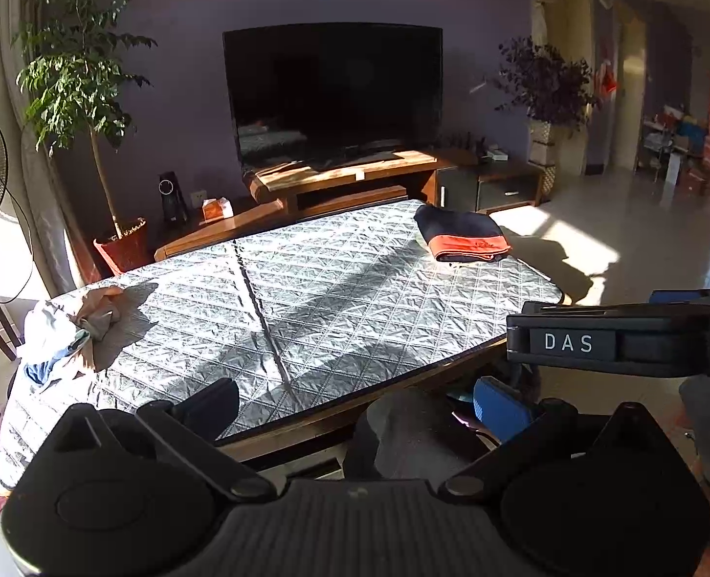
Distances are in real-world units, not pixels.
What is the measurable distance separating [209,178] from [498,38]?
1.974m

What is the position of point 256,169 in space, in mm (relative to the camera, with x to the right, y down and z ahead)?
(-473, -573, 1643)

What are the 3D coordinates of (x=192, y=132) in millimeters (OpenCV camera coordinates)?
(-766, -739, 1484)

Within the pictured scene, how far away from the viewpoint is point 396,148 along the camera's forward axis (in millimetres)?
1733

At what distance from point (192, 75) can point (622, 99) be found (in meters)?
4.198

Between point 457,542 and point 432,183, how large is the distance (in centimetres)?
185.3

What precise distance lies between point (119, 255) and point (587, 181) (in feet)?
11.470

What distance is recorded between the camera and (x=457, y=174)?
1.770 metres

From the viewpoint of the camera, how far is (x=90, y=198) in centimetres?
135.5

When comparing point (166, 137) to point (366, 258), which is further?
point (166, 137)

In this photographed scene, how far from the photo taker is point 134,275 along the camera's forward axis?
2.972 feet

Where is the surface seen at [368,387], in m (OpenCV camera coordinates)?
(0.021, 0.154, 0.555)

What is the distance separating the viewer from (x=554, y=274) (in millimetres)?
1516

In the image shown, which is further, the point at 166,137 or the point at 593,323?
the point at 166,137

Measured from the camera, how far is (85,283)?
1256 mm

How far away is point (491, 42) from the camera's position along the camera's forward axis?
1815 millimetres

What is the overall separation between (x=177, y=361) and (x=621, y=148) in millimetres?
4597

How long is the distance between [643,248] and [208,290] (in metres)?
2.310

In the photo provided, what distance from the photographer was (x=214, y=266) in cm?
90.6

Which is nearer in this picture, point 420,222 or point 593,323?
point 593,323

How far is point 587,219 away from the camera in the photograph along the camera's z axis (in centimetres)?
202.8

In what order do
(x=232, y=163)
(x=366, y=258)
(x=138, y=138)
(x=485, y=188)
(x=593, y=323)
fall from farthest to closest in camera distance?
(x=485, y=188) > (x=232, y=163) > (x=138, y=138) > (x=366, y=258) > (x=593, y=323)

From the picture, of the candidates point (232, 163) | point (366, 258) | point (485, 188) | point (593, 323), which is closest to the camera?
point (593, 323)
